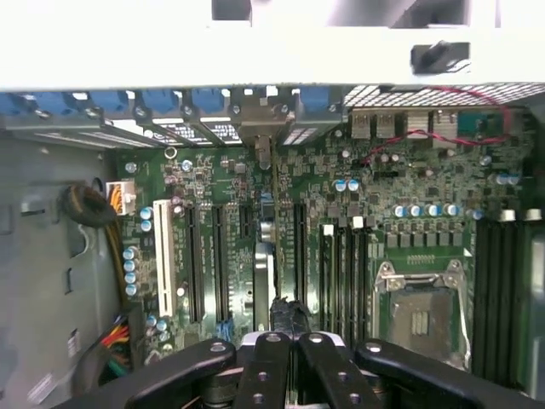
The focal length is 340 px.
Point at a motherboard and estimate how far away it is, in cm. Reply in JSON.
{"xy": [349, 223], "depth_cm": 25.0}
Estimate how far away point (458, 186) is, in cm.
26.0
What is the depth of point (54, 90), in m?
0.103
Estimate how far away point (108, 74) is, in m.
0.101
